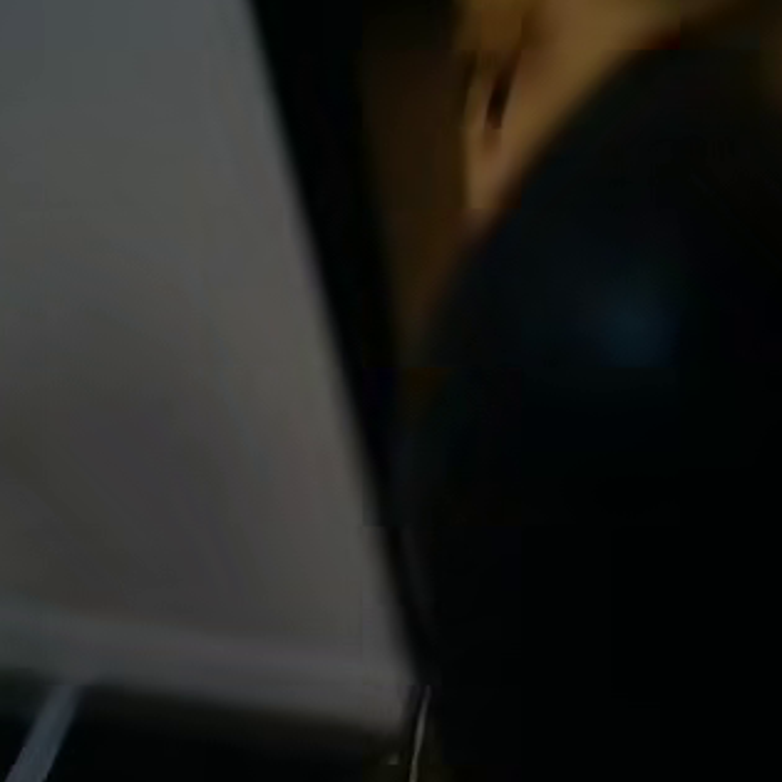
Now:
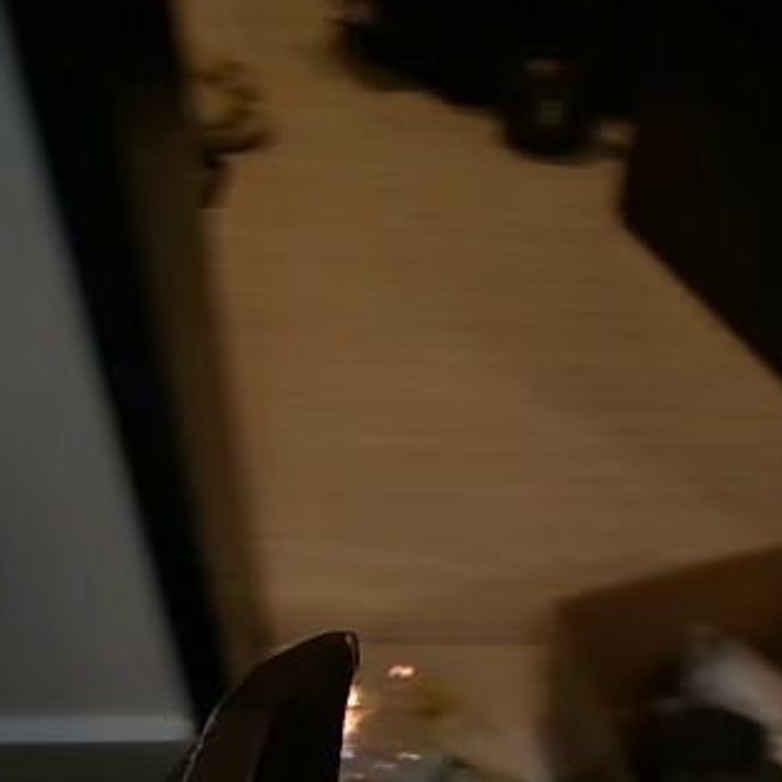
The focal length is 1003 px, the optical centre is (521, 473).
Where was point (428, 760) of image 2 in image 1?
hidden
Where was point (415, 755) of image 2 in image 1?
hidden
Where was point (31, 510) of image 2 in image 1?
[276, 503]
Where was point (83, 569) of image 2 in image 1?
[321, 555]
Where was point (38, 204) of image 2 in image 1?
[291, 253]
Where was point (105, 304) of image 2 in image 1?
[350, 343]
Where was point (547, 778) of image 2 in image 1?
out of view
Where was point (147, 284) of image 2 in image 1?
[392, 326]
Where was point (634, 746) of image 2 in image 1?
out of view
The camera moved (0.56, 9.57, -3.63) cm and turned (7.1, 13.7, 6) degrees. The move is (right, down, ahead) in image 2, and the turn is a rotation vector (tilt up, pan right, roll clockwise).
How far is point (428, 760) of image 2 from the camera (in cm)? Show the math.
In image 1: hidden, so can't triangulate
Estimated depth ≈ 89.9 cm
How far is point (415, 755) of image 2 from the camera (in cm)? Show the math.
In image 1: hidden, so can't triangulate
Estimated depth ≈ 90.4 cm
